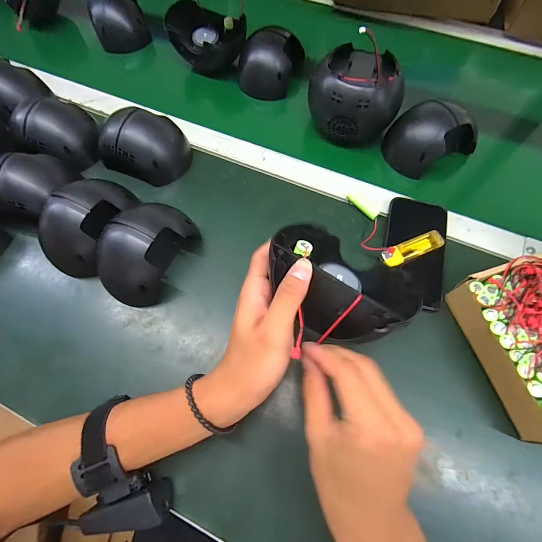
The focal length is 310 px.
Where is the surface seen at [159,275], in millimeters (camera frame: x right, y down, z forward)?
(-127, 5, 352)

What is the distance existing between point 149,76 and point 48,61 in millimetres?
232

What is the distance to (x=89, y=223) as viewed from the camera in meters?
0.351

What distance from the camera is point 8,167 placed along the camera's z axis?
1.237 feet

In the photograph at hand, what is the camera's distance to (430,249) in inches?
14.83

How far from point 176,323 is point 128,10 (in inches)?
22.74

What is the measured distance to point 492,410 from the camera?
1.052ft

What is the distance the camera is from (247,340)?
0.781 feet

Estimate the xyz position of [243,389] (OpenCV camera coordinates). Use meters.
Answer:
(-0.021, 0.090, 0.234)

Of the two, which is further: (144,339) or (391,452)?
(144,339)

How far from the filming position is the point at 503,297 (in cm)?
31.0

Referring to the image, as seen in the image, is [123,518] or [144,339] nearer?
[123,518]

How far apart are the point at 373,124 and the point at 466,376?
0.350 metres

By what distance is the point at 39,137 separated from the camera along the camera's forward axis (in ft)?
1.369

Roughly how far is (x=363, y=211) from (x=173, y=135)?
28.7 cm

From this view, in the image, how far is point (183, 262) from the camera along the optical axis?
0.391 m

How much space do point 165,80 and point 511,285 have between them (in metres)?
0.669

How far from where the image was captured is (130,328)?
357 millimetres

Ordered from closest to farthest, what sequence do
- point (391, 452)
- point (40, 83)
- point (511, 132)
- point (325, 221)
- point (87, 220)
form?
point (391, 452)
point (87, 220)
point (325, 221)
point (40, 83)
point (511, 132)

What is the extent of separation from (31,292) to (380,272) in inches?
16.39

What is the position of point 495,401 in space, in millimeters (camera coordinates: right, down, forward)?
(233, 135, 320)

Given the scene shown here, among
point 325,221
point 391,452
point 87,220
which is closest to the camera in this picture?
point 391,452

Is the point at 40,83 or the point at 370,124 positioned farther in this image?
the point at 40,83
